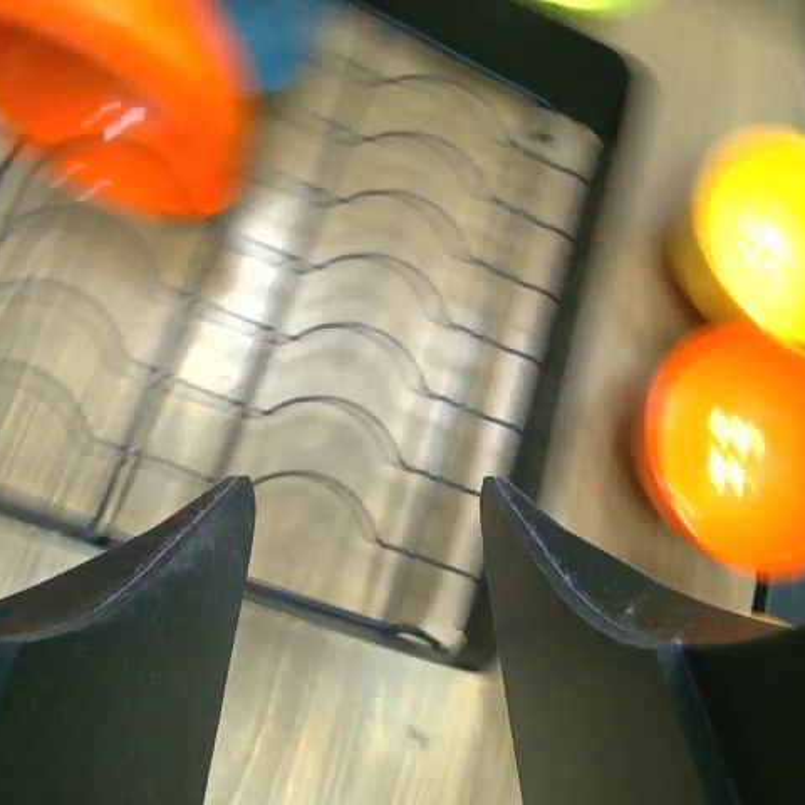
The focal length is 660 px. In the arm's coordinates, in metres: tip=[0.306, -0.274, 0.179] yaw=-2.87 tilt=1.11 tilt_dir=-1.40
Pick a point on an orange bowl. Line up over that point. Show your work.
Orange bowl: pixel (745, 435)
Where the gripper would land: (305, 527)
Error right in the picture ≈ 0.213 m
Error up in the picture ≈ 0.046 m
Picture right, in the arm's axes = (cos(yaw), sin(yaw)) = (cos(-2.87), sin(-2.87)) = (-0.963, -0.268)
Picture up, in the arm's axes = (-sin(yaw), cos(yaw)) = (0.268, -0.963)
Move = error right × picture right + error up × picture up = 0.213 × (-0.963, -0.268) + 0.046 × (0.268, -0.963) = (-0.193, -0.101) m
Target = tip + move = (0.306, -0.274) + (-0.193, -0.101) = (0.113, -0.375) m
Length of the move = √((-0.193)² + (-0.101)²) = 0.218 m
Lined up before the move (within 0.02 m)? 0.218 ≥ 0.02, so no
